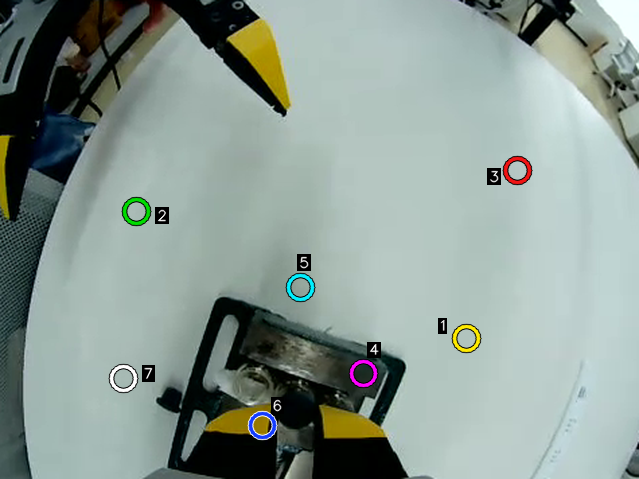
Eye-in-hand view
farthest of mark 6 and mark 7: mark 7
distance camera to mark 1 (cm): 19.2
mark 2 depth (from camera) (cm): 18.3
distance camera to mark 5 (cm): 18.6
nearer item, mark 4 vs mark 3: mark 4
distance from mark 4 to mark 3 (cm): 24.0
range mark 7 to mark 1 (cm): 26.9
